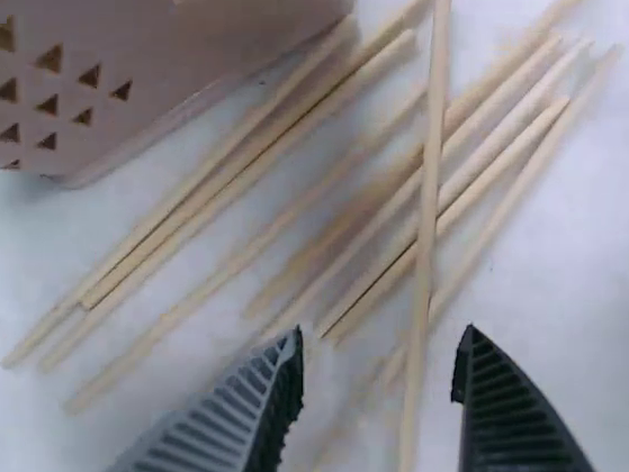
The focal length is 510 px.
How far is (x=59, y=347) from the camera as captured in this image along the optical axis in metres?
0.20

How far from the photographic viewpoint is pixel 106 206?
18.9cm

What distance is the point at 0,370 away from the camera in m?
0.20

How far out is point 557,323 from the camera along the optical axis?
167 millimetres

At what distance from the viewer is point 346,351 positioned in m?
0.18

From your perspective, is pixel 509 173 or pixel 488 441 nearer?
pixel 488 441

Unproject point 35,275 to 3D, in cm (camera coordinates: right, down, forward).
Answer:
(-10.6, 1.5, 19.7)

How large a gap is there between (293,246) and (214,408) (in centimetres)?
8.2

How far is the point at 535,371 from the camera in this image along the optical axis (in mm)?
169

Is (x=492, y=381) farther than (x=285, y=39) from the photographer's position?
No

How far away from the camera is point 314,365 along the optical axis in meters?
0.18

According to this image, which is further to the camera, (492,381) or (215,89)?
(215,89)

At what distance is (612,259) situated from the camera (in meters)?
0.16

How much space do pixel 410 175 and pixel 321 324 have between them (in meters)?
0.06

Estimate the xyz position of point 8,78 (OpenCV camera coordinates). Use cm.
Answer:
(-7.3, -3.8, 12.4)

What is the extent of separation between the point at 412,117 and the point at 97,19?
0.10 metres

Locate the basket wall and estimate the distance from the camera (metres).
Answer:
[95, 79], 0.140 metres

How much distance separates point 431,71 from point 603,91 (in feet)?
0.18
